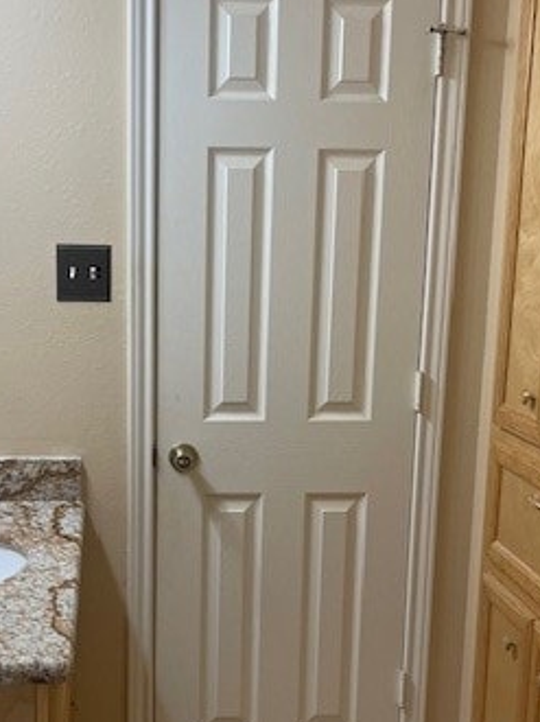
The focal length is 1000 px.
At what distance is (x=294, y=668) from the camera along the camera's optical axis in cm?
236

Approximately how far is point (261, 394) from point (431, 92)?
0.75 meters

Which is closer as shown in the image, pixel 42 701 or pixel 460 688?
pixel 42 701

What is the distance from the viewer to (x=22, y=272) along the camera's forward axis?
215 centimetres

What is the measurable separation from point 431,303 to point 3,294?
0.95 metres

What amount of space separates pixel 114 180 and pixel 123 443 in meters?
0.57

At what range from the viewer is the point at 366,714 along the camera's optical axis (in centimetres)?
239

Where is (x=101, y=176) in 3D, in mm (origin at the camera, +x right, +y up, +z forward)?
(-362, 394, 2156)

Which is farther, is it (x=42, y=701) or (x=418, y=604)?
(x=418, y=604)

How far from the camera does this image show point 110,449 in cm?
223

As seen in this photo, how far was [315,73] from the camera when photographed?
220cm

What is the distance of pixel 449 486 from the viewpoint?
7.72 ft

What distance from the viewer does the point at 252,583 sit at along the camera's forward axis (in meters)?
2.32

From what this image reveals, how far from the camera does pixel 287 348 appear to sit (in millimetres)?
2260

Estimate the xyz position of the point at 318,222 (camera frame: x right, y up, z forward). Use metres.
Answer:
(0.10, 0.30, 2.24)

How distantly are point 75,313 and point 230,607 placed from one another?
2.53 ft

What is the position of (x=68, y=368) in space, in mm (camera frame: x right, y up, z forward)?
(-446, -17, 2196)

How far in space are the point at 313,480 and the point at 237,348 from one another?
1.16 feet

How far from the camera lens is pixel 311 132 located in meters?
2.21

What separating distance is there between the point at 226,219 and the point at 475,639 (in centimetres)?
110
